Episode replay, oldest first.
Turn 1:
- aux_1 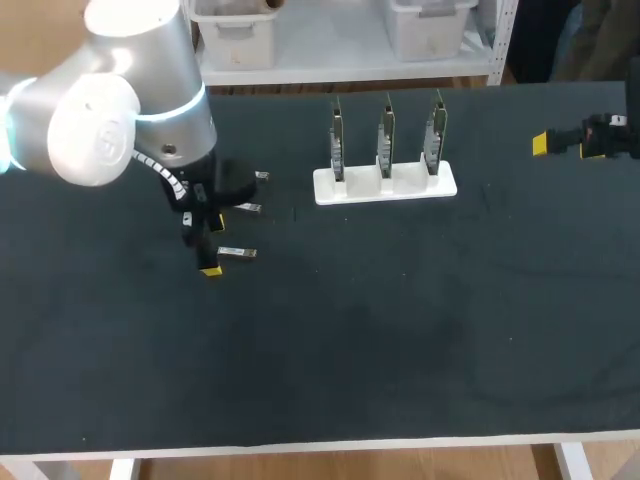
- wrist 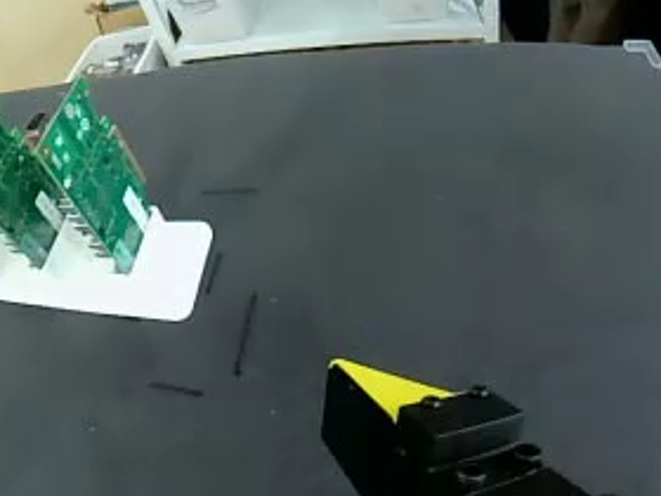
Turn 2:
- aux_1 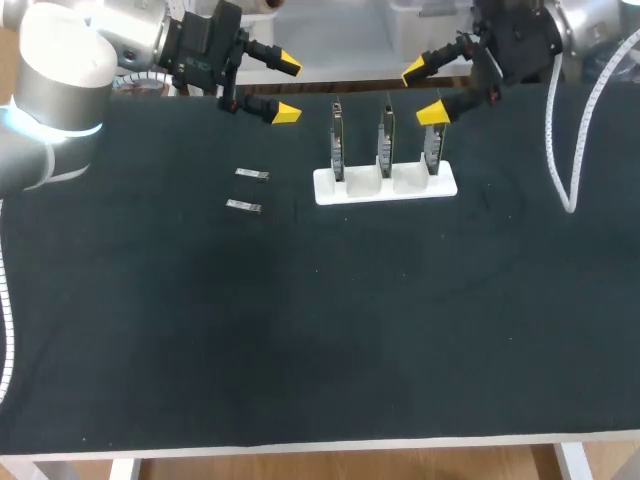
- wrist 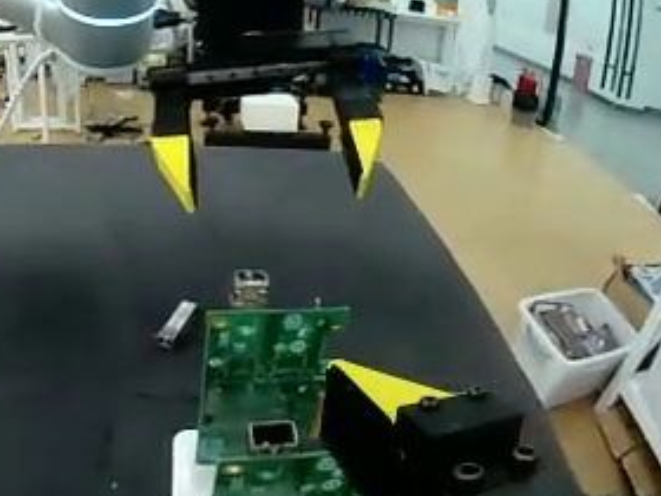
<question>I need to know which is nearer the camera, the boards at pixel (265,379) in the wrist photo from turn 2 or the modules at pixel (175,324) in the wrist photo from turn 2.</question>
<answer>The boards.</answer>
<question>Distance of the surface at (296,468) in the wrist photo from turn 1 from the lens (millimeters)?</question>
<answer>253 millimeters.</answer>
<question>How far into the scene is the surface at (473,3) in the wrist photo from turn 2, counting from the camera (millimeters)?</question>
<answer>4137 millimeters.</answer>
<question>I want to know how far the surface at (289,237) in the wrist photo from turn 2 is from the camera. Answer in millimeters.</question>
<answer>559 millimeters.</answer>
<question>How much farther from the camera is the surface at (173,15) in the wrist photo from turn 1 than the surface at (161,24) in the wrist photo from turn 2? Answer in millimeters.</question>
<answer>1149 millimeters.</answer>
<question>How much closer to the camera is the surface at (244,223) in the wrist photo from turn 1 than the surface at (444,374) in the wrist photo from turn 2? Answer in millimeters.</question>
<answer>54 millimeters.</answer>
